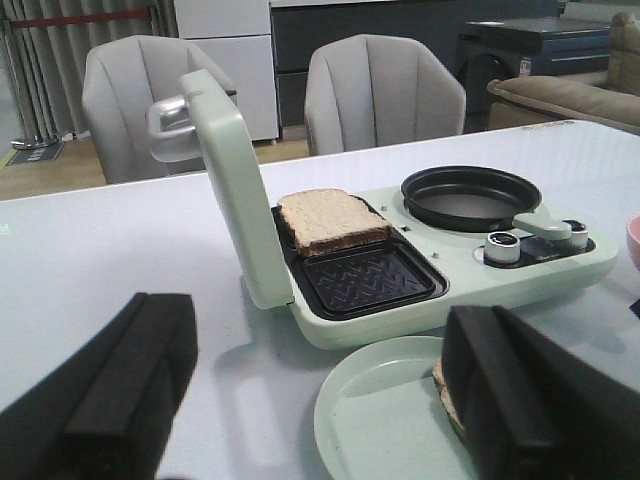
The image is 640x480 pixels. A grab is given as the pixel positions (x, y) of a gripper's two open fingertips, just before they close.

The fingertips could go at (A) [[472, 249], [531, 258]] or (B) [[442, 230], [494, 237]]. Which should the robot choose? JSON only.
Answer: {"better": "A", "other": "misses"}

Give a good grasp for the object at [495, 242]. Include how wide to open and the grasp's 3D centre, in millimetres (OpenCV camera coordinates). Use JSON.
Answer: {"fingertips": [[473, 250], [530, 257]], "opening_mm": 54, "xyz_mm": [182, 36, 497]}

